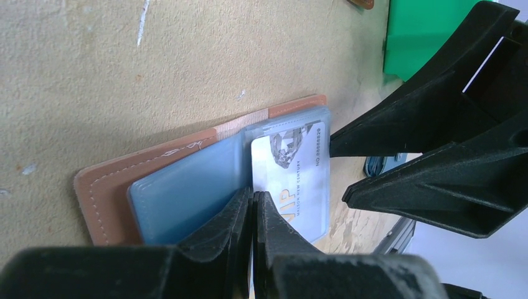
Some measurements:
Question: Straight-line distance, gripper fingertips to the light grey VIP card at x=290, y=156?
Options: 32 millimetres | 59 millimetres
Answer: 32 millimetres

